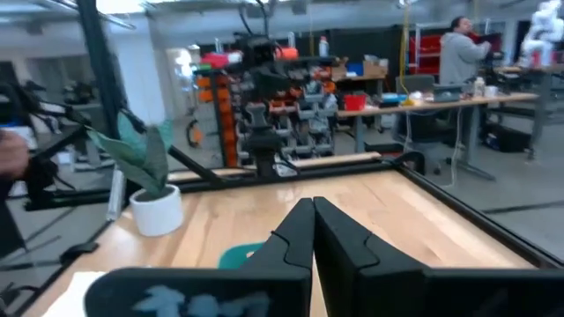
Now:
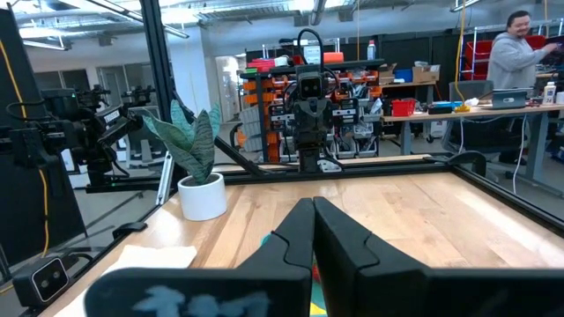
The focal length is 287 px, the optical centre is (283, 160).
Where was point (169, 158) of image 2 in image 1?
[119, 171]
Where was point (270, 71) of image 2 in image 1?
[224, 67]
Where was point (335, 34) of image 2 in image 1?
[289, 28]
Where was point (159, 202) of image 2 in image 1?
[110, 217]
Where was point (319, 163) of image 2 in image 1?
[275, 167]
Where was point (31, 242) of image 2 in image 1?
out of view
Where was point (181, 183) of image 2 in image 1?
[133, 198]
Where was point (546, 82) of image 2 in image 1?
[476, 77]
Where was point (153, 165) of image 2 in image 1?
[102, 167]
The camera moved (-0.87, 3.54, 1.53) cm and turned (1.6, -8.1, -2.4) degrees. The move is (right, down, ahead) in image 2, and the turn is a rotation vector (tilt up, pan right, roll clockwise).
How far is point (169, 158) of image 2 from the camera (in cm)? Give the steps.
In image 1: (119, 171)
Lens distortion: small
Corrected for the turn = (119, 171) rotated by (-1.6, 8.1, 2.4) degrees = (169, 172)
Shift in y = 172 − 158 = 14 px
Pixels from centre = 172 − 160 = 12 px
Depth = (focal length × move down − pixels from centre × move ahead) / shift = (287 × 3.54 − 12 × 1.53) / 14 = (1015.98 − 18.36) / 14 = 997.62 / 14 = 71.3 cm
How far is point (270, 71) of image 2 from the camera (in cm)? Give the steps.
In image 1: (224, 67)
Lens distortion: small
Corrected for the turn = (224, 67) rotated by (-1.6, 8.1, 2.4) degrees = (269, 76)
Shift in y = 76 − 71 = 5 px, too small to triangulate
Estimated depth ≈ 257.5 cm
